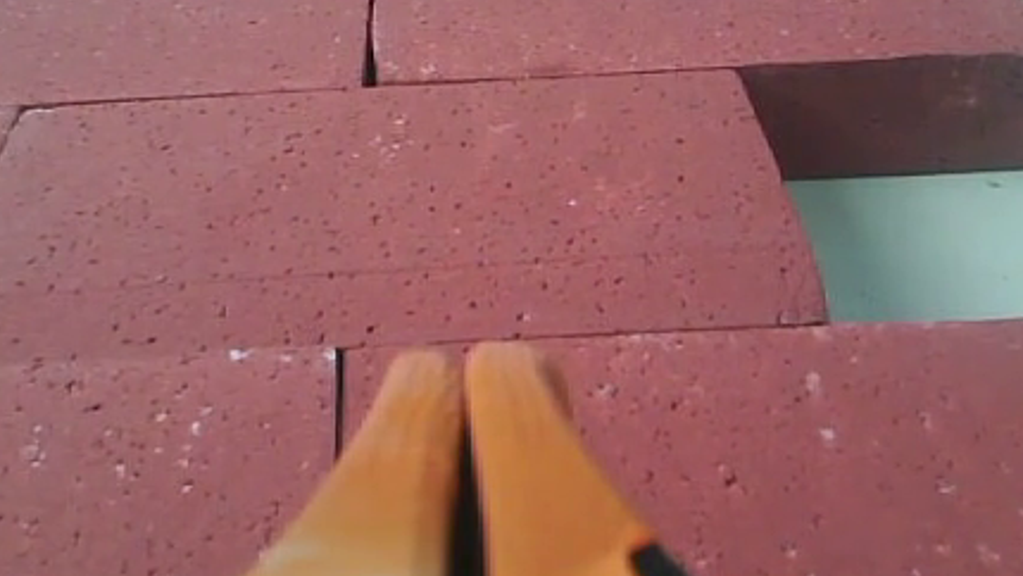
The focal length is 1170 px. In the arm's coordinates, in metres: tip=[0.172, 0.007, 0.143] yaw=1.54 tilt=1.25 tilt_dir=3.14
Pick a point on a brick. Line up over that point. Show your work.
Brick: at (836, 486)
Going straight down, the gripper lands: below the image
Gap right in the image ≈ 0.073 m
Gap up in the image ≈ 0.076 m
Image right, in the arm's axes = (cos(yaw), sin(yaw)) = (cos(1.54), sin(1.54)) = (0.031, 1.000)
Image up, in the arm's axes = (-sin(yaw), cos(yaw)) = (-1.000, 0.031)
Move = gap right · image right + gap up · image up = 0.073 · (0.031, 1.000) + 0.076 · (-1.000, 0.031) = (-0.074, 0.075) m
Target = tip + move = (0.172, 0.007) + (-0.074, 0.075) = (0.098, 0.082) m
Length of the move = √((-0.074)² + 0.075²) = 0.105 m
Lined up before moving (within 0.02 m)? 0.105 ≥ 0.02, so no
